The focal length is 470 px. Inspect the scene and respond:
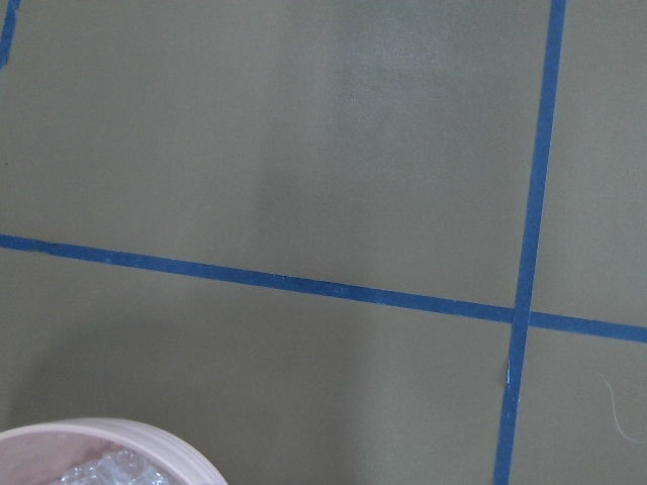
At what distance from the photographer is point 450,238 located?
31.8 cm

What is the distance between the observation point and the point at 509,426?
307 mm

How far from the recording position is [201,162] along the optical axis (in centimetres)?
33.5

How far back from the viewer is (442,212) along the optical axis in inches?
12.58

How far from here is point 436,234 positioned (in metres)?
0.319

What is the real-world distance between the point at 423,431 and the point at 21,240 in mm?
317

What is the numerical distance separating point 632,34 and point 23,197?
447mm

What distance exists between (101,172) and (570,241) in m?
0.332

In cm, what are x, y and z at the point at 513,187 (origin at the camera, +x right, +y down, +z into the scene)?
(12.8, -3.6, 31.7)

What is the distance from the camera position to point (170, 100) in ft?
1.116

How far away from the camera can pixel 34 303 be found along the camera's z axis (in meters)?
0.339

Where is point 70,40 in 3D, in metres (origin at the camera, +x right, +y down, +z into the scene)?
(-0.191, -0.151, 0.350)

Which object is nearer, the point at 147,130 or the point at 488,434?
the point at 488,434

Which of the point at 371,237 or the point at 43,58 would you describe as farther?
the point at 43,58

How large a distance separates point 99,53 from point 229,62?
0.100 metres

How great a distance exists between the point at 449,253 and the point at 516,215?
0.051 metres

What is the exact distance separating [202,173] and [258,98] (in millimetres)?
67

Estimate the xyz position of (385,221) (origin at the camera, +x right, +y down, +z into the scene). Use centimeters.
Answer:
(4.2, -1.3, 32.2)

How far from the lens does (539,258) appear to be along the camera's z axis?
1.026 ft

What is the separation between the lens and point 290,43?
1.102 ft
